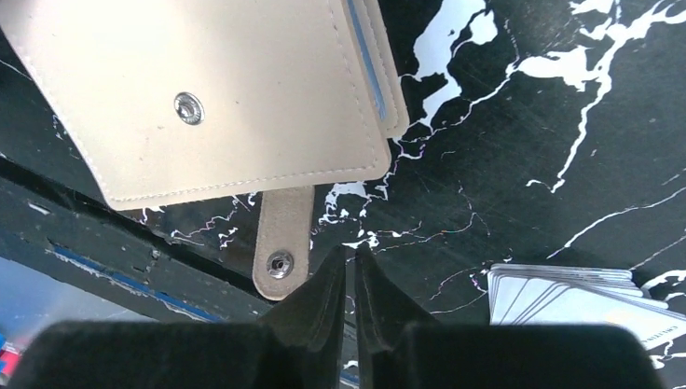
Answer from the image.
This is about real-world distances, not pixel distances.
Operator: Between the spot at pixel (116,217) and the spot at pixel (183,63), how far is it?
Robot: About 18.8cm, straight-line.
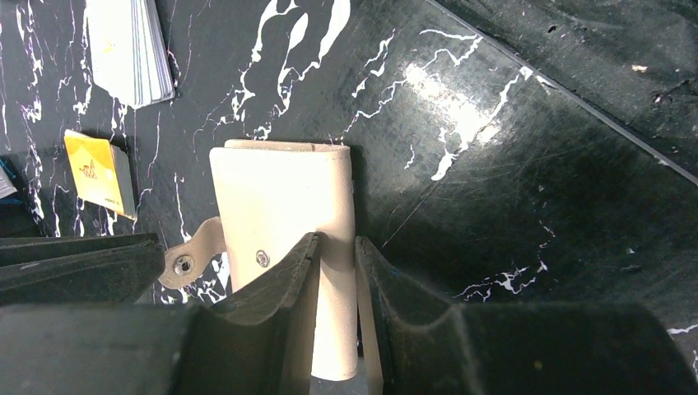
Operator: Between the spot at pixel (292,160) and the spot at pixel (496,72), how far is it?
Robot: About 7.9cm, straight-line.
